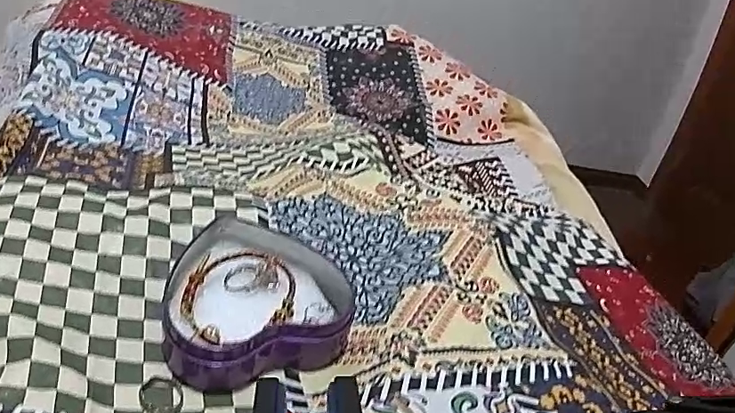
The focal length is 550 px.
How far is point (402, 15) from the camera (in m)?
1.49
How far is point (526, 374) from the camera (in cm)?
27.8
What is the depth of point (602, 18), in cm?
159.1
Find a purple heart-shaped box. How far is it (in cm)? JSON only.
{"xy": [258, 338], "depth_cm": 25.8}
